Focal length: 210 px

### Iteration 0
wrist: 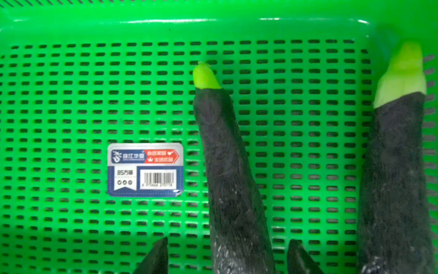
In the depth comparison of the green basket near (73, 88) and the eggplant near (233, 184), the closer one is the eggplant.
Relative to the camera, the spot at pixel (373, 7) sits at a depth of 0.12 meters.
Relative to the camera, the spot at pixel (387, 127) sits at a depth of 0.11 meters.
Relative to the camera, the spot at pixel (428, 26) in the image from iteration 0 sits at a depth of 0.11 meters.

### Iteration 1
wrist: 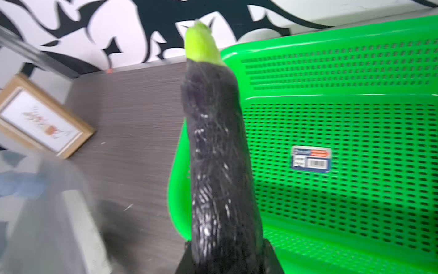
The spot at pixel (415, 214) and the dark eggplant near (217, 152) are 0.29 meters apart.
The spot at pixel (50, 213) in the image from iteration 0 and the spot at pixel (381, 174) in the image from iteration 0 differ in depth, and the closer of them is the spot at pixel (381, 174) in the image from iteration 0.

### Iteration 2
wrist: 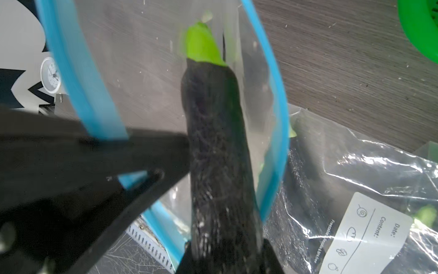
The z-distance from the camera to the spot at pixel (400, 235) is 0.19 meters.
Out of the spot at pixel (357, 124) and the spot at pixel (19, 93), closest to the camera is the spot at pixel (357, 124).
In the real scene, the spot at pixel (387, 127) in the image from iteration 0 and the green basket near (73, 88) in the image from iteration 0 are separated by 0.21 meters, point to point.

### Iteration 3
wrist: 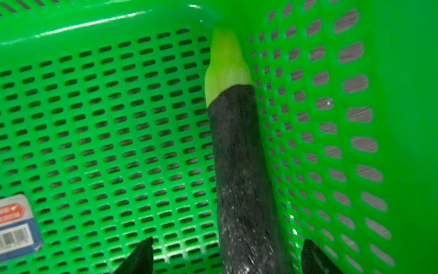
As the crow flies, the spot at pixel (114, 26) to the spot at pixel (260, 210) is 0.12 meters.
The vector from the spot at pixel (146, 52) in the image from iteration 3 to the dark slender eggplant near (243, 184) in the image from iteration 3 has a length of 0.09 meters.
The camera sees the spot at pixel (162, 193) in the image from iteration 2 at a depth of 0.09 meters.
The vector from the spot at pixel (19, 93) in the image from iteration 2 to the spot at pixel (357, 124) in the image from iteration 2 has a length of 0.78 meters.
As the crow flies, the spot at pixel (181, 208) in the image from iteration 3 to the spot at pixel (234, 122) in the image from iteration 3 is 0.07 meters.
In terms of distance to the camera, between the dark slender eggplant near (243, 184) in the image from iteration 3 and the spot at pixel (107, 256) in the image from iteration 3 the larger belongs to the spot at pixel (107, 256) in the image from iteration 3.
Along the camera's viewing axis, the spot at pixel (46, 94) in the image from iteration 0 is 0.16 meters out.
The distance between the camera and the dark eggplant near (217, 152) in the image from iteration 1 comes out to 0.07 meters.
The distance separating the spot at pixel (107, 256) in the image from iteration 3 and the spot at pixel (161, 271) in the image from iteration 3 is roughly 0.07 meters.
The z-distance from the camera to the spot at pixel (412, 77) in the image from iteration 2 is 0.22 meters.
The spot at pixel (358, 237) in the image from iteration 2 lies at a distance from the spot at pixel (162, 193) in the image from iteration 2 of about 0.21 meters.
